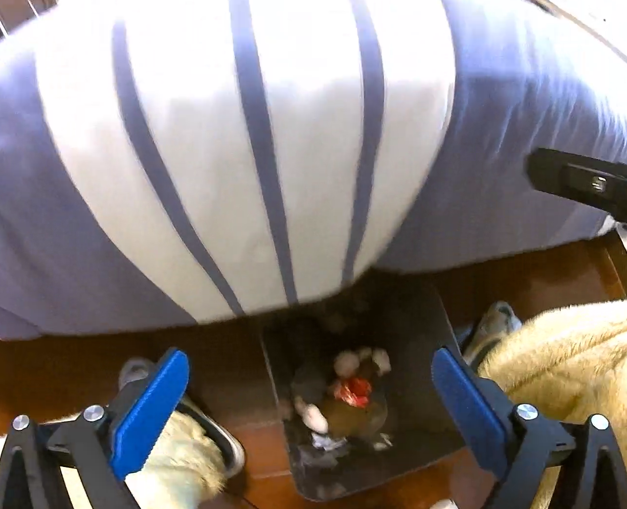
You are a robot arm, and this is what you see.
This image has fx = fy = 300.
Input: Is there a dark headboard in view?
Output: no
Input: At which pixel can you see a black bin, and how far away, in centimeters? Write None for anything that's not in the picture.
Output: (429, 341), 32.7cm
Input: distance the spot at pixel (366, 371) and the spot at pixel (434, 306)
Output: Around 14.9cm, point to point.
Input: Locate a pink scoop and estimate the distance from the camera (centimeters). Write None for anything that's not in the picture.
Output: None
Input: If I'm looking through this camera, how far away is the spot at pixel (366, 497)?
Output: Looks like 36.6cm.
